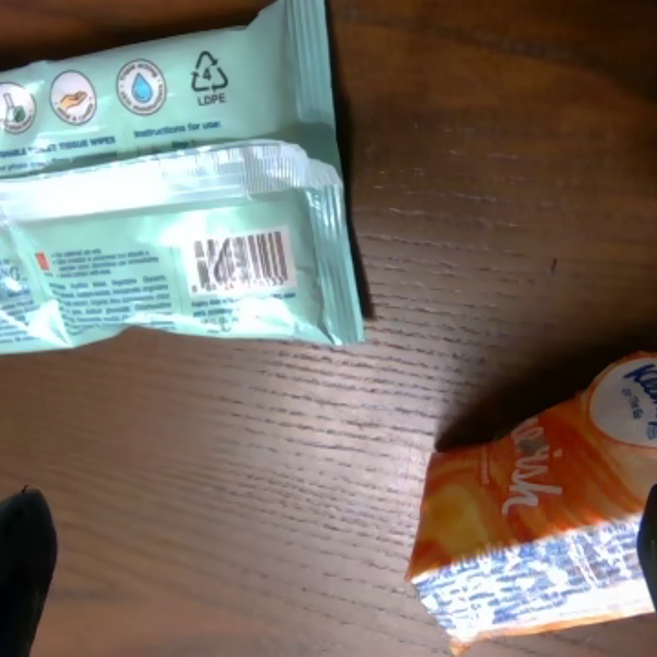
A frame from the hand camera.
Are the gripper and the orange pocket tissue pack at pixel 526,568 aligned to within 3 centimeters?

No

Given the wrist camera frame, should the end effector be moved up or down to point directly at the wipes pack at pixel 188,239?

Up

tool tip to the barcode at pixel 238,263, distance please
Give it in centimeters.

About 8 centimeters

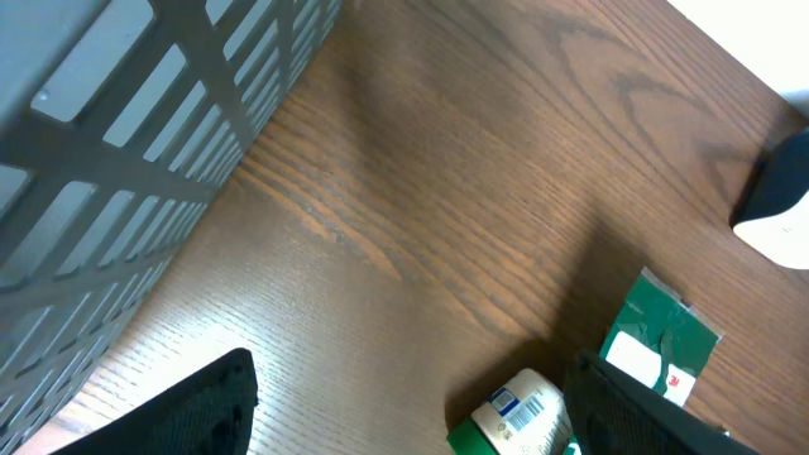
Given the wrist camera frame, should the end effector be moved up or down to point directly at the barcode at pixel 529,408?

Down

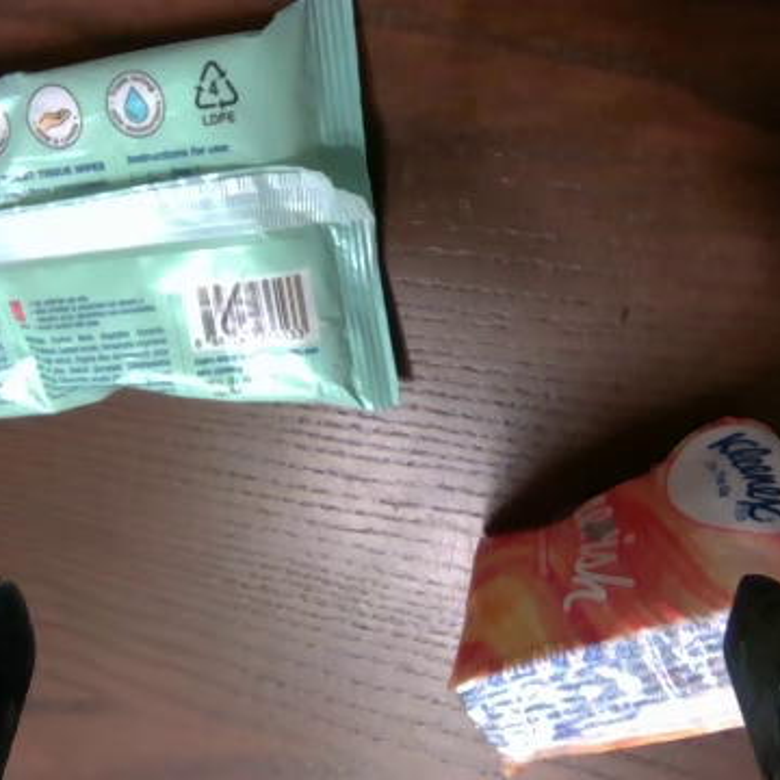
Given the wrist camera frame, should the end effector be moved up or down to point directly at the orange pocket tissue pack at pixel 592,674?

Down

